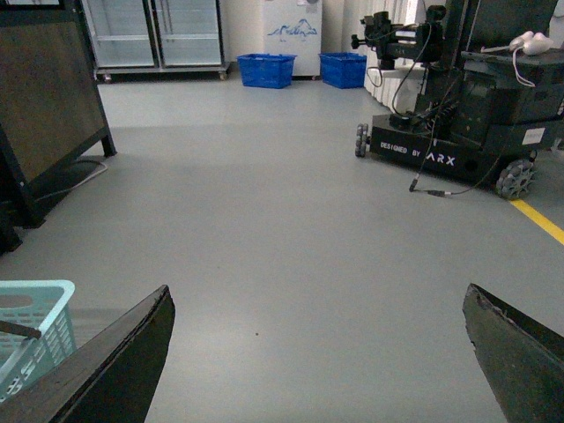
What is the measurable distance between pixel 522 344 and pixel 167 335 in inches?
3.39

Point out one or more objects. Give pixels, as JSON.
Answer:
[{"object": "basket", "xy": [40, 295]}]

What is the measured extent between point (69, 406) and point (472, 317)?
95mm

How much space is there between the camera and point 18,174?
3.559 feet

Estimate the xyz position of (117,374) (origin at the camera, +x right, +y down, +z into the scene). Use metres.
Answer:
(-0.034, 0.033, 0.072)

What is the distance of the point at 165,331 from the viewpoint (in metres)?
0.093

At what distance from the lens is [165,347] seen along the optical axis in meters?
0.093

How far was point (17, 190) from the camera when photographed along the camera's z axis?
108.4cm

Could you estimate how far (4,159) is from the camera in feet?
3.387

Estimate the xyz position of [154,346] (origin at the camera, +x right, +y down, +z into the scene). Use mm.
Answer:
(-32, 33, 87)

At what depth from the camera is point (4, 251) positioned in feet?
3.332

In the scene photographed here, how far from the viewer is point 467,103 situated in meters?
1.259

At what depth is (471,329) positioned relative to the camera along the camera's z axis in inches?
3.80

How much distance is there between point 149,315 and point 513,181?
4.814 ft
